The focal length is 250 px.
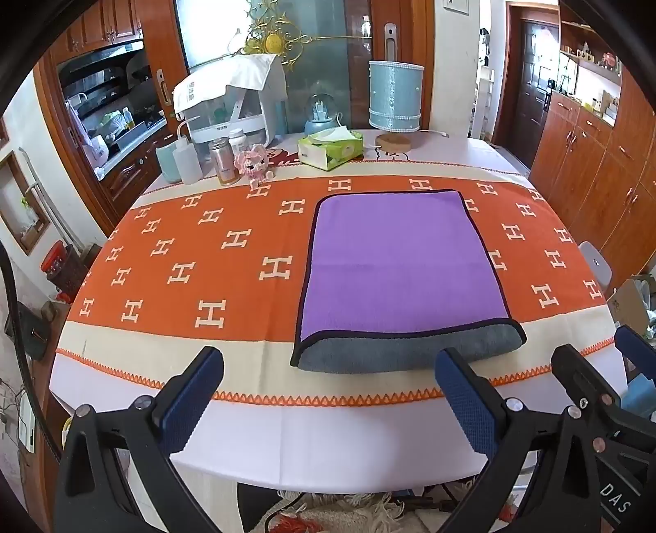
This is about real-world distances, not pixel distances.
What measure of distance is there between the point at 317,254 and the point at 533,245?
416mm

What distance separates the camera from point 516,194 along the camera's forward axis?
467 mm

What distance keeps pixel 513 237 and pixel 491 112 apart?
3.072 m

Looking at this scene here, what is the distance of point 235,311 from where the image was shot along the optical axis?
33.1 cm

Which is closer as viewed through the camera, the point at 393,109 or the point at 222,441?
the point at 222,441

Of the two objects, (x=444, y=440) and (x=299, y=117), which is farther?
(x=299, y=117)

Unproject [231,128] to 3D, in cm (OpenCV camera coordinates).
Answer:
(-26.3, -41.6, 57.9)

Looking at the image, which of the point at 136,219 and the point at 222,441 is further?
the point at 136,219

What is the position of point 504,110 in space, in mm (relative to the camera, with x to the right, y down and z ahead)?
(2190, -2066, 1997)

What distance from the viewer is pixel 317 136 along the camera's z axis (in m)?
0.524

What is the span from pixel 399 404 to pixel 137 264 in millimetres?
521

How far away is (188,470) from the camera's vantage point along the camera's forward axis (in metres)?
0.204

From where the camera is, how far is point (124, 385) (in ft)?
0.853

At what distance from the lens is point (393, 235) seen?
0.391 meters

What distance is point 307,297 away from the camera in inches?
13.14

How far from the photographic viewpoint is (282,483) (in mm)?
197

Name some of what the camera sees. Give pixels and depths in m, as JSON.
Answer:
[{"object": "green tissue box", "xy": [331, 151], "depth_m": 0.506}, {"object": "pale blue lamp", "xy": [395, 96], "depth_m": 0.470}]

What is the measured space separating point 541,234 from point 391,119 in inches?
17.24
